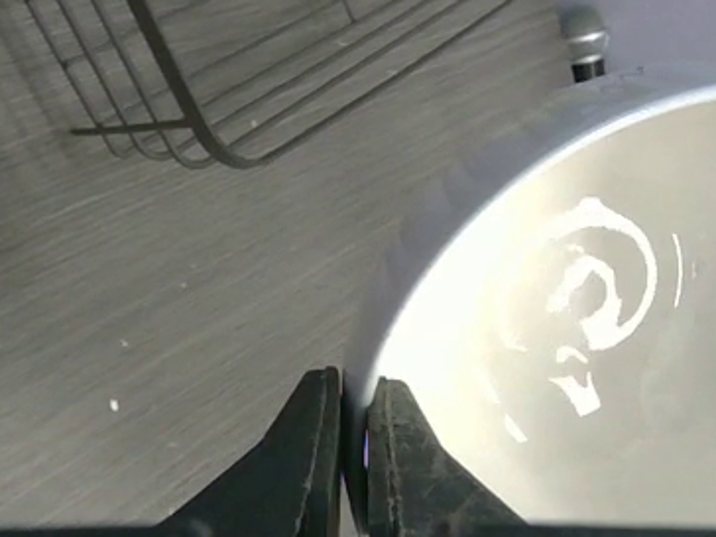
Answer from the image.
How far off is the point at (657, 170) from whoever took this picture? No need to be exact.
Approximately 15 cm.
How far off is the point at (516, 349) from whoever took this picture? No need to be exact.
Approximately 17 cm.
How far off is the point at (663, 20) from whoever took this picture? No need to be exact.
Approximately 73 cm.
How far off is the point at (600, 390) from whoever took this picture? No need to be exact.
Approximately 18 cm.
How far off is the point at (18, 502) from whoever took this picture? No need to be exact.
Approximately 36 cm.
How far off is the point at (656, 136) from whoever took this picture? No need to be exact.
Approximately 15 cm.
